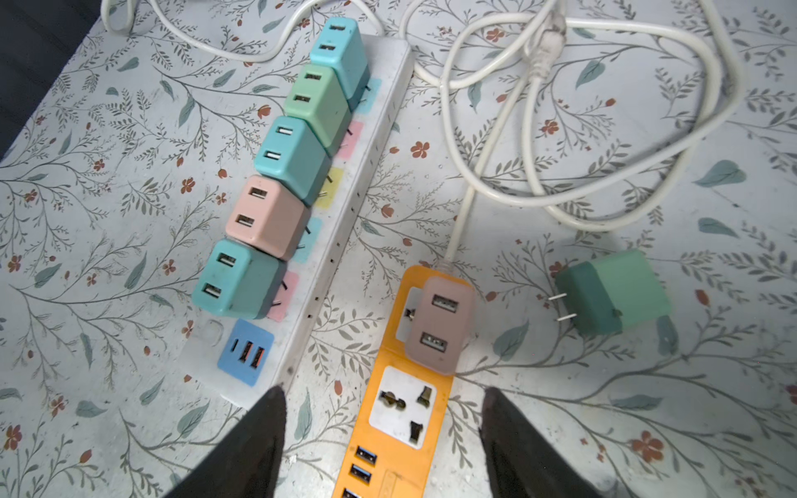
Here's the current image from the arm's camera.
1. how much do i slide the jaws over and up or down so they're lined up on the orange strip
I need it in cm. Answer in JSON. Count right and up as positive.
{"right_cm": 0.9, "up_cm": -9.6}
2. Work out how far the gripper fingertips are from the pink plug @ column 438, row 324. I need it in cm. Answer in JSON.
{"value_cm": 5.0}
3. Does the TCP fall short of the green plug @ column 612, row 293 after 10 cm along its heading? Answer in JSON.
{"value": false}
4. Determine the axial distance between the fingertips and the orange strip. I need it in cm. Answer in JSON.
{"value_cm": 2.5}
